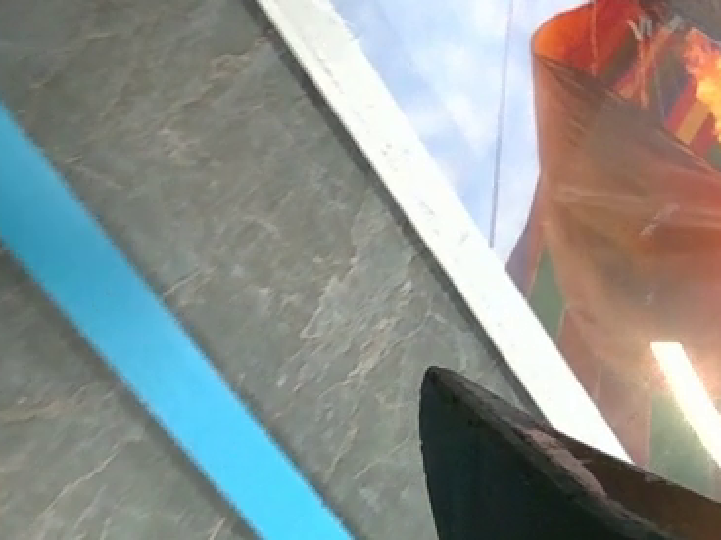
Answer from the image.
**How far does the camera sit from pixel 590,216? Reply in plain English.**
Pixel 590,216 has a depth from the camera of 28.5 centimeters.

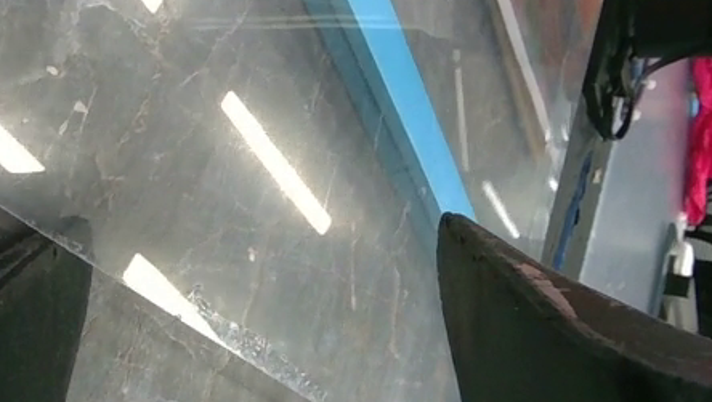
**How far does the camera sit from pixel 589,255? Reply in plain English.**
Pixel 589,255 has a depth from the camera of 54.7 centimeters.

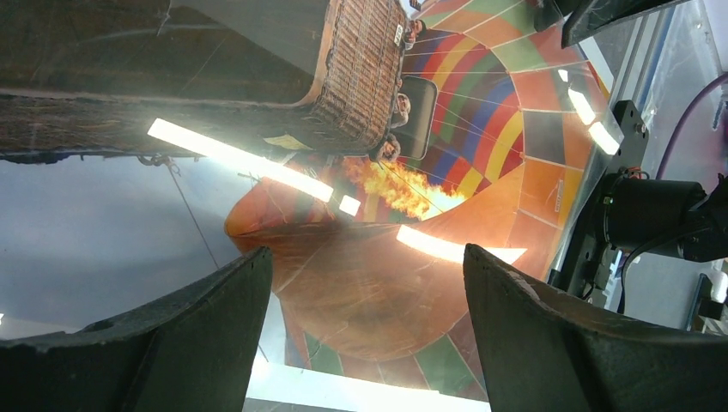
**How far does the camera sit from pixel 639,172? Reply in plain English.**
Pixel 639,172 has a depth from the camera of 35.2 centimeters.

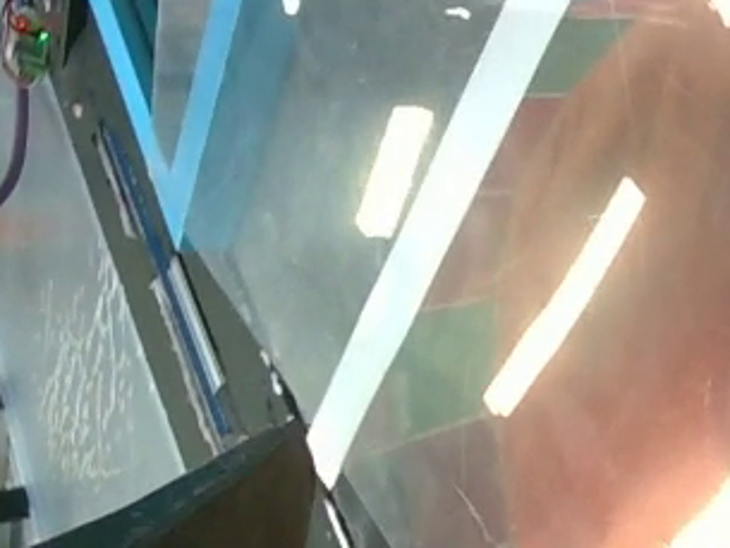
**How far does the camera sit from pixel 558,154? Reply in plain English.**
Pixel 558,154 has a depth from the camera of 20.9 centimeters.

